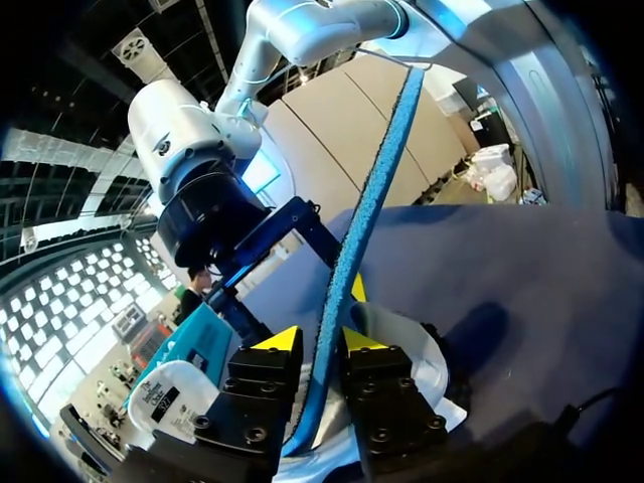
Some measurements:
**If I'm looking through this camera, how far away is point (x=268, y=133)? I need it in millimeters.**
1864 mm

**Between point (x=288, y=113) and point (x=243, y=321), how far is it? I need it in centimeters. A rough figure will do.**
220 cm

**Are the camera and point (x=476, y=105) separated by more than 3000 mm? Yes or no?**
No

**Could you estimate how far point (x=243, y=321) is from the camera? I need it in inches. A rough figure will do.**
7 in

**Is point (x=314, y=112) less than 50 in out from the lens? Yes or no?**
No

